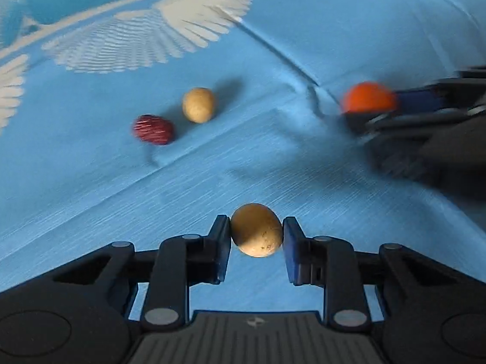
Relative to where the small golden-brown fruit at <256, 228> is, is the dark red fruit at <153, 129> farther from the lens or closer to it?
farther

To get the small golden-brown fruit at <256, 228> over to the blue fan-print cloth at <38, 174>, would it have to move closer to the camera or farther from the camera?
farther

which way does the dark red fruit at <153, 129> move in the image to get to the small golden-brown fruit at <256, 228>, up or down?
down

